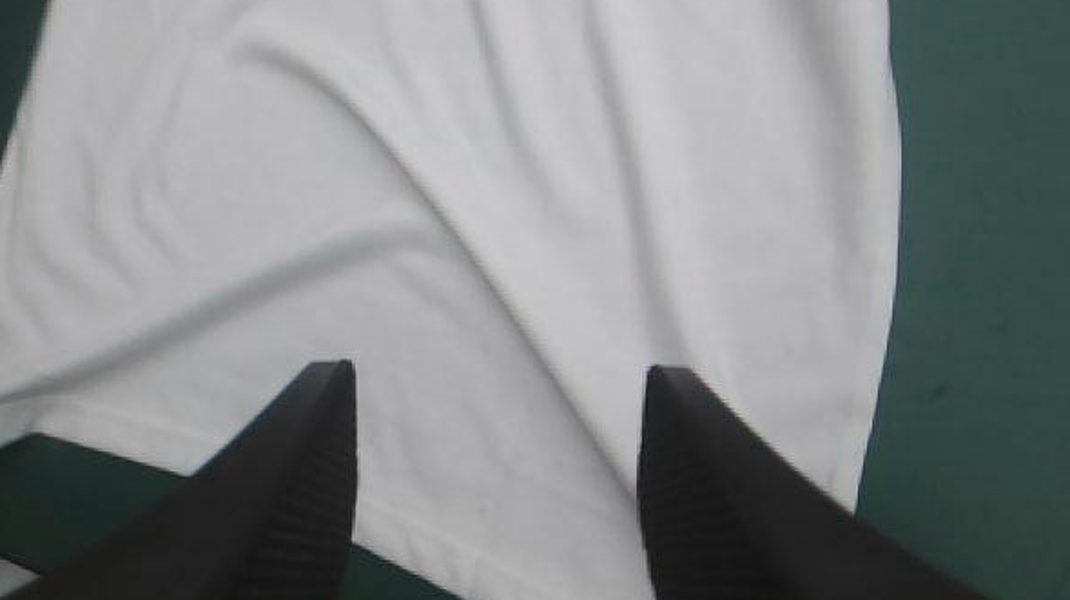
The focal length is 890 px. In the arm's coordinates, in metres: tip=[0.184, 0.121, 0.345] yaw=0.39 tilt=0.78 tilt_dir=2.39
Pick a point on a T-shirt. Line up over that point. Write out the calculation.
T-shirt: at (456, 71)
Spot straight below the gripper: (736, 482)
Offset right in the picture ≈ -0.118 m
Offset up in the picture ≈ 0.189 m
Picture right, in the arm's axes = (cos(yaw), sin(yaw)) = (cos(0.39), sin(0.39)) = (0.925, 0.380)
Picture up, in the arm's axes = (-sin(yaw), cos(yaw)) = (-0.380, 0.925)
Move = offset right · picture right + offset up · picture up = -0.118 · (0.925, 0.380) + 0.189 · (-0.380, 0.925) = (-0.181, 0.130) m
New position = tip + move = (0.184, 0.121) + (-0.181, 0.130) = (0.003, 0.251) m
Length of the move = √((-0.181)² + 0.130²) = 0.223 m
Lined up before moving (within 0.02 m)? 0.223 ≥ 0.02, so no
